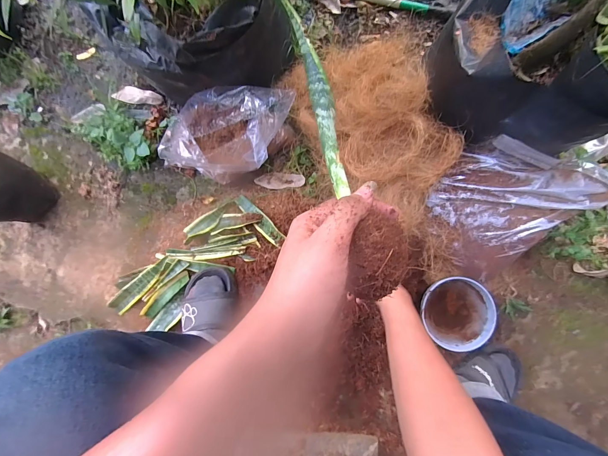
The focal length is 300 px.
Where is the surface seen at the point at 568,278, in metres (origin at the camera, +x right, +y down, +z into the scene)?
(0.590, 0.112, 0.665)

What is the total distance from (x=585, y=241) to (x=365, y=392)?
595 millimetres

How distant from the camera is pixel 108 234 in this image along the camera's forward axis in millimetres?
739

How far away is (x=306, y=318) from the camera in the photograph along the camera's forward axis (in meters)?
0.195

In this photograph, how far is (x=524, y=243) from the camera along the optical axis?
1.872ft

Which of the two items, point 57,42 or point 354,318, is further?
point 57,42

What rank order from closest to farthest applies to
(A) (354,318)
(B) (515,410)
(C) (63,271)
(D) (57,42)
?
(B) (515,410) → (A) (354,318) → (C) (63,271) → (D) (57,42)

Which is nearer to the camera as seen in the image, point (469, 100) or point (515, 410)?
point (515, 410)

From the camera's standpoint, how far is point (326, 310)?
197mm

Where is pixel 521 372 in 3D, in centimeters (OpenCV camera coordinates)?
(46.4, 30.7, 64.3)

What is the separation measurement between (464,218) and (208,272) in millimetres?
561

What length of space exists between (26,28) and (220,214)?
2.417 feet

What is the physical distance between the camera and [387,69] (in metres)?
0.566

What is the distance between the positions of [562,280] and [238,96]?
0.824m

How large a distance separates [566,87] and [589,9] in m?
0.106

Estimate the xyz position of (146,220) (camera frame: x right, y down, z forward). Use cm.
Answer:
(-38.1, -2.0, 74.1)

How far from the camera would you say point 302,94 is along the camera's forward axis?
0.690 m

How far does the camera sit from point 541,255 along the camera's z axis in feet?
2.224

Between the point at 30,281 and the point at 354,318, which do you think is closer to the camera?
the point at 354,318

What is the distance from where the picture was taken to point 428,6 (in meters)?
0.749

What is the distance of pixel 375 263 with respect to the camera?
210 millimetres

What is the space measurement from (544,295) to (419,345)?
1.540ft

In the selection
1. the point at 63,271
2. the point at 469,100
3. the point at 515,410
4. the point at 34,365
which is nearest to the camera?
the point at 34,365
